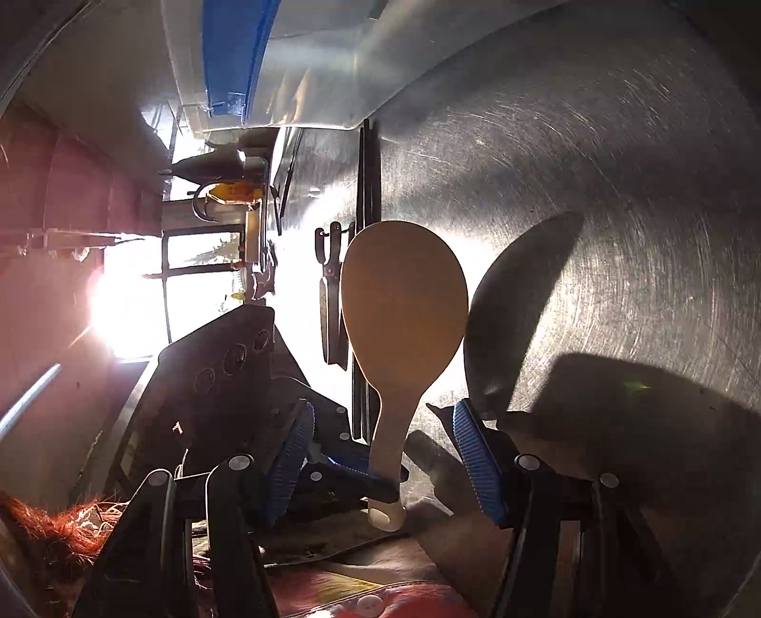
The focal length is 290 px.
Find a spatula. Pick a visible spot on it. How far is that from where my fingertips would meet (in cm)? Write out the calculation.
Where the fingertips would meet: at (378, 410), depth ≈ 12.9 cm
Spatula: at (403, 282), depth ≈ 11.9 cm
Forward = object depth − fingertip depth = 11.9 − 12.9 = -1.0 cm
Right of the fingertips ≈ 1.0 cm
Down from the fingertips ≈ -5.6 cm
Straight-line distance = √(forward² + right² + down²) = √((-1.0)² + 1.0² + (-5.6)²) = 5.8 cm
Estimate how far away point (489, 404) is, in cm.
12.3
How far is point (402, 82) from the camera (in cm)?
14.2
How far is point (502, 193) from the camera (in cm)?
10.3
